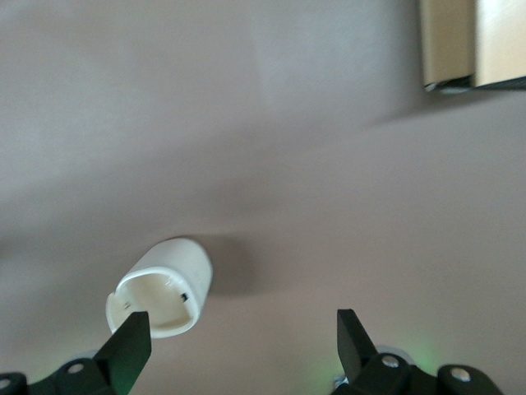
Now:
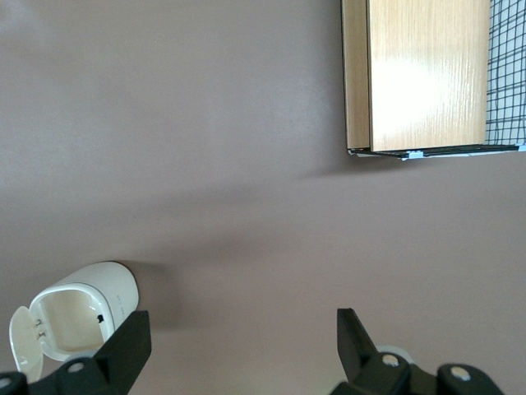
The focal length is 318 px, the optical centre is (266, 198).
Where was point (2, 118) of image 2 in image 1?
[45, 104]
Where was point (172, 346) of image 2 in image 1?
[249, 310]
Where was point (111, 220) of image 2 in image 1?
[172, 196]
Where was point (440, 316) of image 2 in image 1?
out of view
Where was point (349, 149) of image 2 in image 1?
[429, 84]
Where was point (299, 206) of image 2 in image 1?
[371, 157]
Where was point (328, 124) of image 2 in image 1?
[400, 58]
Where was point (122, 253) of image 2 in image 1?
[187, 228]
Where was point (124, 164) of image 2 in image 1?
[176, 136]
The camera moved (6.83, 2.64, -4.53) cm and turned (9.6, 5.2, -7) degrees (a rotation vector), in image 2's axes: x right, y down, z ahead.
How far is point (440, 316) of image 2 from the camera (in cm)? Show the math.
In image 1: out of view, so can't triangulate
Estimated depth ≈ 64.0 cm
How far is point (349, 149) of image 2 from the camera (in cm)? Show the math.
In image 1: (429, 84)
Lens distortion: small
With the camera's turn undone = (429, 84) rotated by (-9.6, -5.2, 7) degrees = (397, 162)
Parallax in x = 397 - 349 = 48 px
Pixels from centre = 397 - 266 = 131 px
Depth = (focal length * move right - pixels from centre * move ahead) / parallax = (318 * 6.83 - 131 * (-4.53)) / 48 = (2171.94 - (-593.43)) / 48 = 2765.37 / 48 = 57.6 cm
